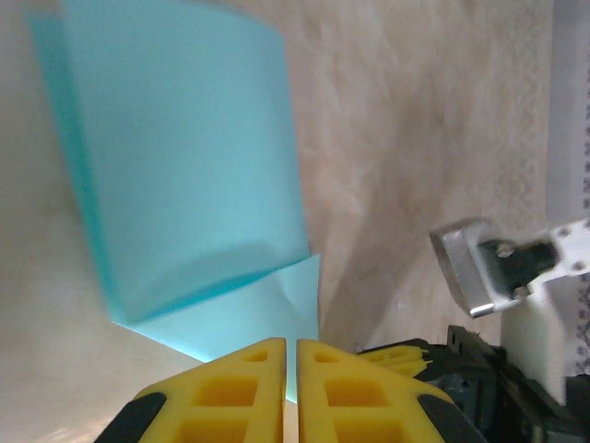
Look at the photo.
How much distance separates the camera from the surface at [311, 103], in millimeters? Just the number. 188
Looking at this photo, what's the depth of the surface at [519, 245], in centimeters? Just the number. 14.7
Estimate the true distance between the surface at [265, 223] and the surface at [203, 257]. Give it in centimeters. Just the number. 3.5
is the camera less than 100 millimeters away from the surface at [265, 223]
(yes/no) No
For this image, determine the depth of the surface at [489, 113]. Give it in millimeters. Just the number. 371
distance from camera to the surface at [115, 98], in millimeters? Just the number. 122
